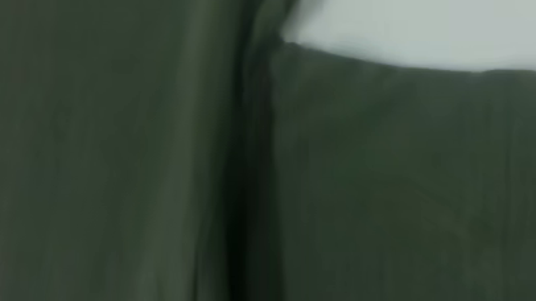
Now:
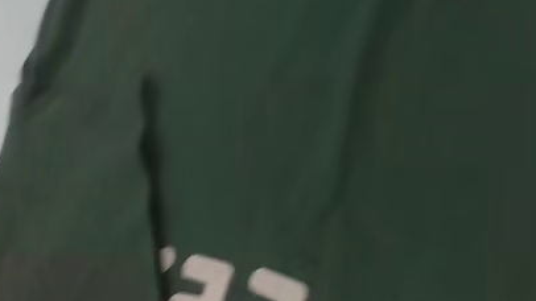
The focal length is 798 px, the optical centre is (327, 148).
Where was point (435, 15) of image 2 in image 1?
out of view
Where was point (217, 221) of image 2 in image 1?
out of view
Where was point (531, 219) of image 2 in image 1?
out of view
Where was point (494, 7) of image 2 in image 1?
out of view
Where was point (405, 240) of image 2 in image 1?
out of view
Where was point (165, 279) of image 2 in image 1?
out of view
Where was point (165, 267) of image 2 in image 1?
out of view
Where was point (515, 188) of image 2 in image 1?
out of view
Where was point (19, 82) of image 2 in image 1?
out of view
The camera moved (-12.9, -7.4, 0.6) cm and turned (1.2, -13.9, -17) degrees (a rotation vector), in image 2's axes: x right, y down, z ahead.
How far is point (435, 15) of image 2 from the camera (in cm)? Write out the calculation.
Same point in image 1: out of view, so can't triangulate
Estimated depth ≈ 40.1 cm
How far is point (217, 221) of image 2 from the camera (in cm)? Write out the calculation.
Same point in image 1: out of view, so can't triangulate
Estimated depth ≈ 40.6 cm
